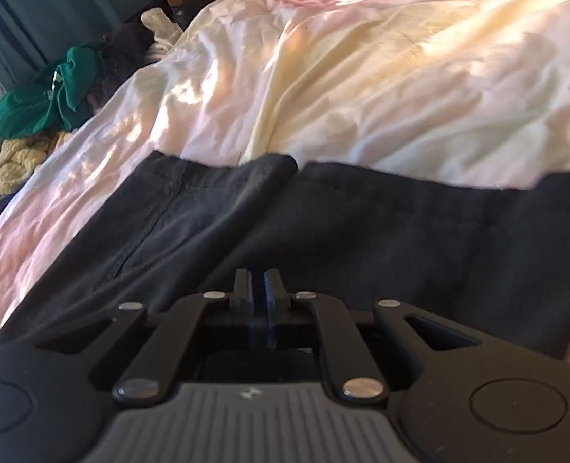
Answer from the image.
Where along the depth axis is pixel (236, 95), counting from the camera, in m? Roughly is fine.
0.45 metres

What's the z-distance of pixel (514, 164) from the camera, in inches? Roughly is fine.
8 inches

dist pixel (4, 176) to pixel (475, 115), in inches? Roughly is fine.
56 inches

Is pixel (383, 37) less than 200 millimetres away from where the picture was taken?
No

